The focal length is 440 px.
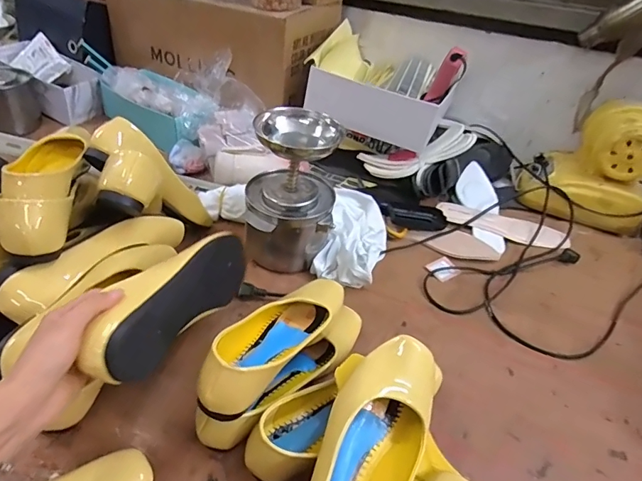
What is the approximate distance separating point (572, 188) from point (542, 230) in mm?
132

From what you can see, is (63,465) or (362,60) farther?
(362,60)

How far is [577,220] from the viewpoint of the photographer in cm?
92.7

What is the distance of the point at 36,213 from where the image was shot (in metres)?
0.439

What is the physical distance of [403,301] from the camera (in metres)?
0.681

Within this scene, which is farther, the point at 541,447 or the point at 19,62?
the point at 19,62

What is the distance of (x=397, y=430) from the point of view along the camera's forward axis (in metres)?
0.468

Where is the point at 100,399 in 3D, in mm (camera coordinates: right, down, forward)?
(-253, 182, 483)

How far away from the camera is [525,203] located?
0.910 meters

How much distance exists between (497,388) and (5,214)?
0.609 metres

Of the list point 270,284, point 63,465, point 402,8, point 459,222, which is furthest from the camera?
point 402,8

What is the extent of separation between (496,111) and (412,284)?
1.769 feet

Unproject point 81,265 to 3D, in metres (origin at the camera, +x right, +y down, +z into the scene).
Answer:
(-0.278, 0.029, 0.486)

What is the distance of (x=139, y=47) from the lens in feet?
3.446

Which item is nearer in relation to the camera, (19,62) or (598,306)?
(598,306)

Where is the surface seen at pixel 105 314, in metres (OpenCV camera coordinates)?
(-0.186, 0.064, 0.364)

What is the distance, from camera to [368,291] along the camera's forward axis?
0.687 m

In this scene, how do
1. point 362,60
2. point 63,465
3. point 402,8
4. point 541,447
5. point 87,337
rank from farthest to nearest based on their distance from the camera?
point 362,60 > point 402,8 > point 541,447 > point 63,465 > point 87,337

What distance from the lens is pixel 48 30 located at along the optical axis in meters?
1.021

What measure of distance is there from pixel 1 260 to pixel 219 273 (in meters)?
0.250

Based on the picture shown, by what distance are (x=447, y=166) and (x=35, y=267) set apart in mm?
740

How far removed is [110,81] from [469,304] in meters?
0.846

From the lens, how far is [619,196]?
0.893 m
